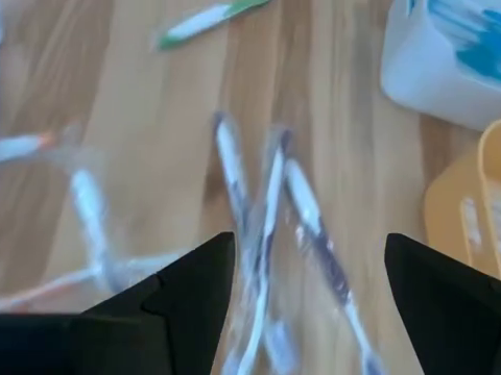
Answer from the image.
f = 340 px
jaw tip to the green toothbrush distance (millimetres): 242
